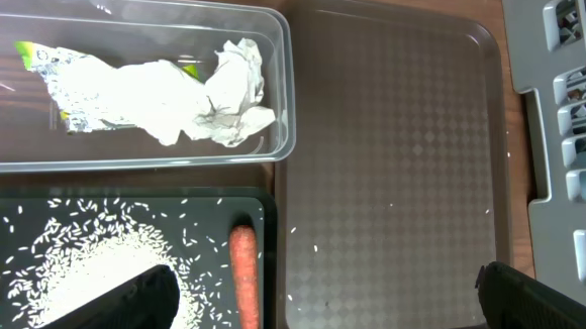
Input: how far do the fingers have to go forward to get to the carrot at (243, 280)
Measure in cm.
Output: 17 cm
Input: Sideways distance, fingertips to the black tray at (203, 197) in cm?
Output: left: 13 cm
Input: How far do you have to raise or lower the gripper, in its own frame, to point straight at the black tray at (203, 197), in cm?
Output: down: 11 cm
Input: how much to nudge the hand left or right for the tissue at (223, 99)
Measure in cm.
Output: left: 10 cm
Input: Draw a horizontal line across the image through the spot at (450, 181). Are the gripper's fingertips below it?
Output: yes
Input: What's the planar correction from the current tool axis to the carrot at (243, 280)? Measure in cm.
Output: left: 8 cm, down: 17 cm
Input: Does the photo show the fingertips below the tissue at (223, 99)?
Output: yes
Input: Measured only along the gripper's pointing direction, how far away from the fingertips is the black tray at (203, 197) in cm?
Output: 22 cm
